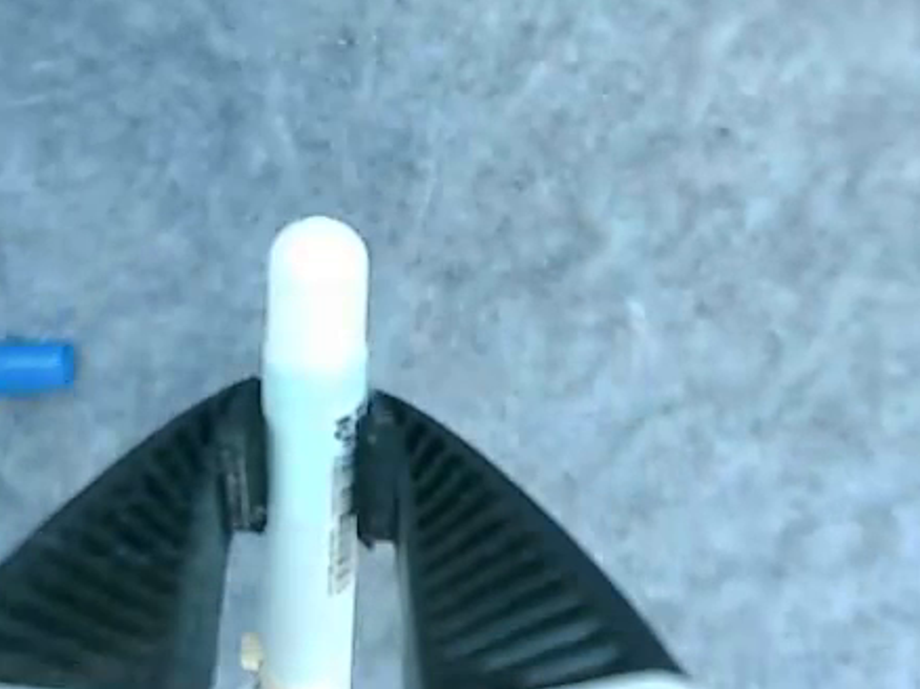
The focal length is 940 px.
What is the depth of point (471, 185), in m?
0.160
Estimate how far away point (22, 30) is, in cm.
15.3
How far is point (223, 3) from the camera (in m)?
0.150
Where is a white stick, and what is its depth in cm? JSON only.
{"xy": [316, 387], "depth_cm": 12.2}
